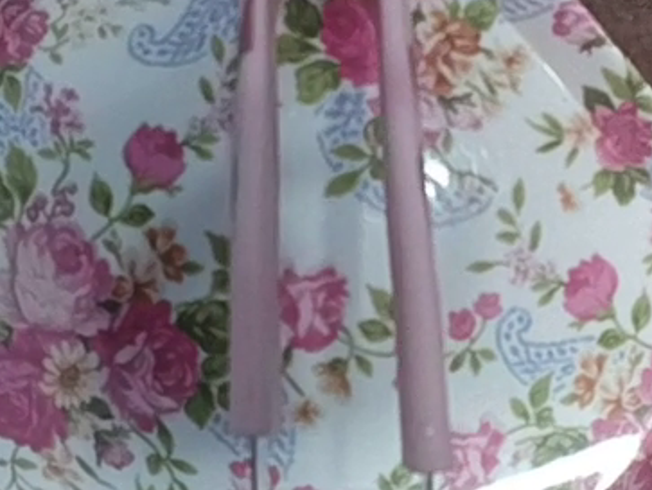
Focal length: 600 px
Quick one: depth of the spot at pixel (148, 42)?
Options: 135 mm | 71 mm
135 mm
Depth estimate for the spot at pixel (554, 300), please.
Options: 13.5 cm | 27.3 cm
13.5 cm
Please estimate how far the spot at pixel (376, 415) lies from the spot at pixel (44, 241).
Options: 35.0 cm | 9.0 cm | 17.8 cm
9.0 cm
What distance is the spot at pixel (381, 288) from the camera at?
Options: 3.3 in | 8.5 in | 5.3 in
5.3 in
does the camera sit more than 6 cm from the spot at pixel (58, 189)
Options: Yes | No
Yes
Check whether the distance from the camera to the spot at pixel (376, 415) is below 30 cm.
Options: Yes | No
Yes
